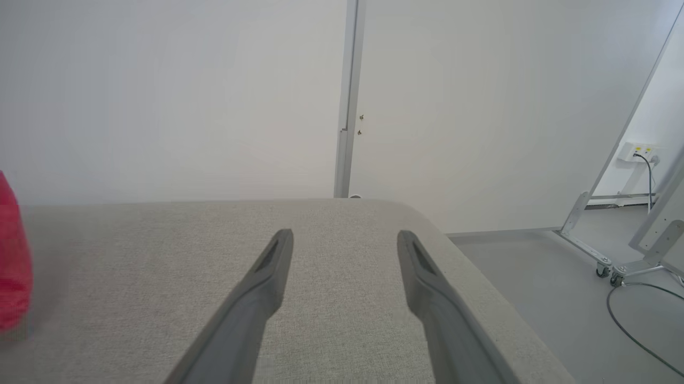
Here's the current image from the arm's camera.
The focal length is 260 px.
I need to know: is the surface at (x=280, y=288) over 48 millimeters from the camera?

yes

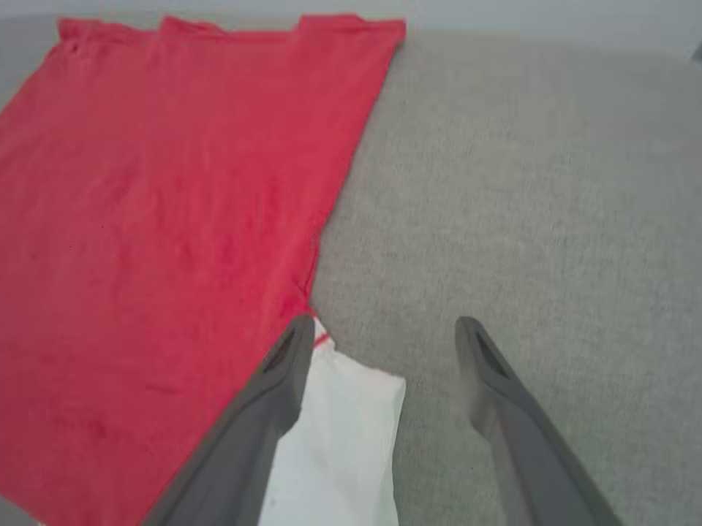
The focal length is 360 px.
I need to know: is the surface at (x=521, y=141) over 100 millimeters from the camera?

yes

